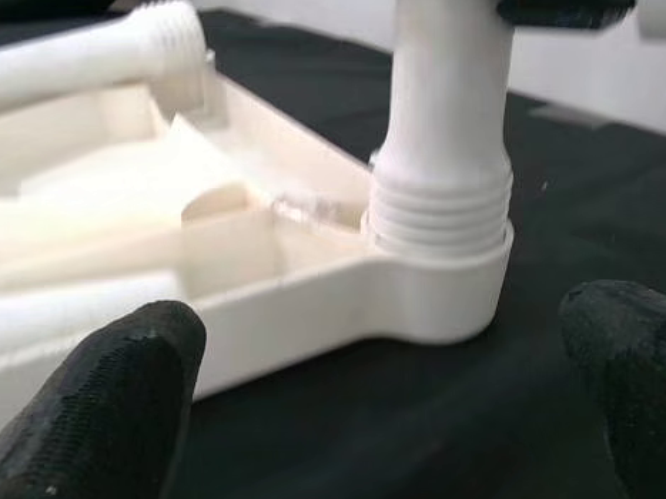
(1) Would you say the point at 261,234 is behind the point at 467,186, depth-wise, from the camera's view?
a) No
b) Yes
Solution: b) Yes
(2) Would you say the point at 341,482 is behind the point at 643,485, depth-wise, from the camera's view?
a) Yes
b) No
Solution: a) Yes
(3) Would you say the point at 428,240 is behind the point at 475,7, depth-wise, from the camera's view?
a) No
b) Yes
Solution: b) Yes
(4) Tell me the distance from the camera to the point at 217,121.
a) 74.8 cm
b) 42.4 cm
Solution: b) 42.4 cm
(5) Based on this photo, what's the distance between the point at 217,121 and the point at 467,186?
a) 93.2 cm
b) 27.5 cm
c) 15.0 cm
d) 50.7 cm
Solution: b) 27.5 cm
